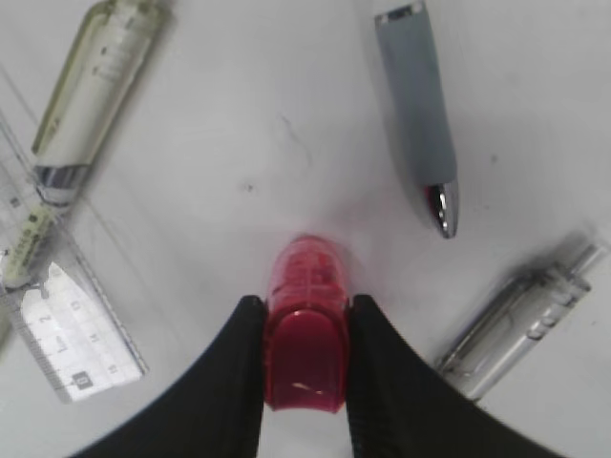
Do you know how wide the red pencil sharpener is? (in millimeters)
18 millimetres
